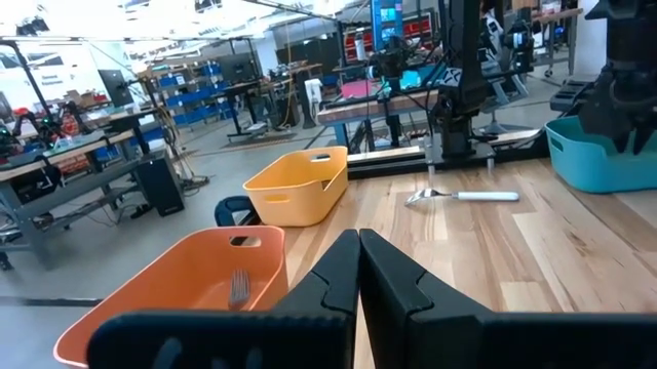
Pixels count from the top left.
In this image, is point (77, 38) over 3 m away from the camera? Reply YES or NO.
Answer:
YES
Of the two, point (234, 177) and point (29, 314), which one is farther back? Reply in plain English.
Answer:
It would be point (234, 177).
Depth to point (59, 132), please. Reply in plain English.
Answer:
That's 3.25 m.
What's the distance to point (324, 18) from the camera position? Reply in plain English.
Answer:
Its depth is about 5.08 m.
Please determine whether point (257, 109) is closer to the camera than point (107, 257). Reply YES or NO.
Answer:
NO
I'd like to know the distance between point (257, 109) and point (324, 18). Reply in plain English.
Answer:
Roughly 1.87 m in a straight line.
